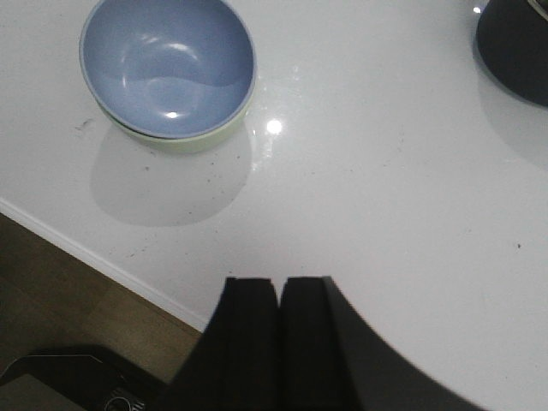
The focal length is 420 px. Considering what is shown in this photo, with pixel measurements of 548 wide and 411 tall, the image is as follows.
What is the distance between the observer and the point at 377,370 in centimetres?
7.6

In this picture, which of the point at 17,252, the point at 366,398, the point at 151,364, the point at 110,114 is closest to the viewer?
the point at 366,398

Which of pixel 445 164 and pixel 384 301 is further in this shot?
pixel 445 164

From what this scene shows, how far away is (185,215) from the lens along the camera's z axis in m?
0.361

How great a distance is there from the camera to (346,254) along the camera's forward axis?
0.356m

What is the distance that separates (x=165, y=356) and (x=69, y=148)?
0.781 metres

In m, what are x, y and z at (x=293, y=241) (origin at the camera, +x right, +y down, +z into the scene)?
(0.019, 0.039, 0.358)

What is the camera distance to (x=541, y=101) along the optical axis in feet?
1.374

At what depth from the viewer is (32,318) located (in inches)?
41.09

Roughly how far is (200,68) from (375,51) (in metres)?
0.187

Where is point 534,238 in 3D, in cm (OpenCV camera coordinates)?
(23.1, 3.8, 37.2)

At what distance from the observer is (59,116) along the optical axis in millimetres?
392

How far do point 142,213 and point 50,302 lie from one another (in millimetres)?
867

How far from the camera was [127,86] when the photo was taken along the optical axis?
14.71 inches

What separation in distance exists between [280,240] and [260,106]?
0.136 meters

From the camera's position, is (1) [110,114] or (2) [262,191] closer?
(1) [110,114]

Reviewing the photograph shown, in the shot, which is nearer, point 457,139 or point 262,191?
point 262,191

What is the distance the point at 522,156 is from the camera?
0.406 m

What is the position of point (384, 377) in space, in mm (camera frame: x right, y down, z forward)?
(20, 32, 74)

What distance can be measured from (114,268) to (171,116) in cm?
14.3

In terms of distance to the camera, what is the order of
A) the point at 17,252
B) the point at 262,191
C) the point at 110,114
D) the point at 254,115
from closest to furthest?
the point at 110,114 < the point at 262,191 < the point at 254,115 < the point at 17,252

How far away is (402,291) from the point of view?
0.347 meters

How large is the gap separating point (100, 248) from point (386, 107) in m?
0.294
